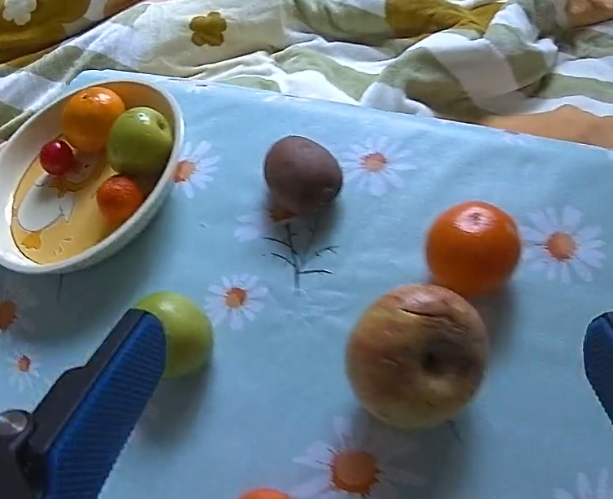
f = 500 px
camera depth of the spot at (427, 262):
28.9 cm
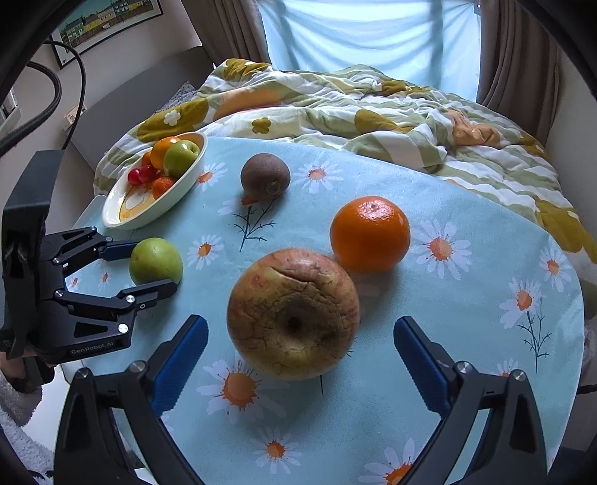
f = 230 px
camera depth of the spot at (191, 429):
12.2 cm
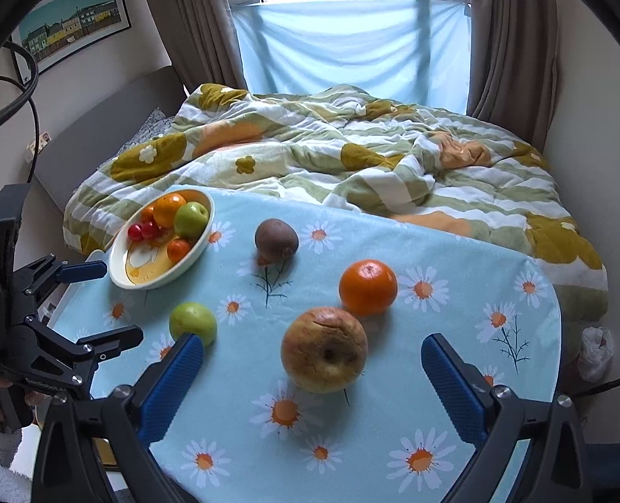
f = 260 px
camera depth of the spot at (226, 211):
39.3 cm
